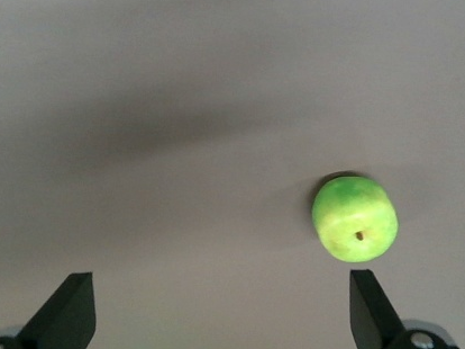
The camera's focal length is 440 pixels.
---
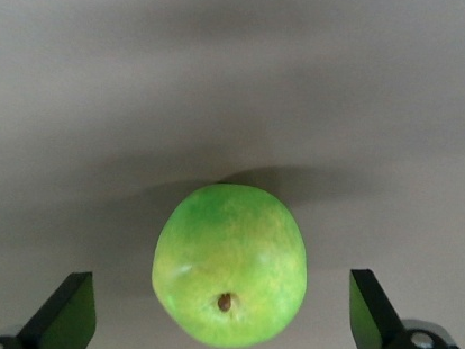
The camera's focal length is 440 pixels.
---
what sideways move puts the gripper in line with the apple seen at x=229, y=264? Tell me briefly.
1 mm right, approximately.
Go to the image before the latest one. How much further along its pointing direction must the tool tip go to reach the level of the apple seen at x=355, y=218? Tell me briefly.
That'd be 238 mm.
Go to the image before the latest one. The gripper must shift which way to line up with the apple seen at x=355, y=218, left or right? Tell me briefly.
Easy: right.
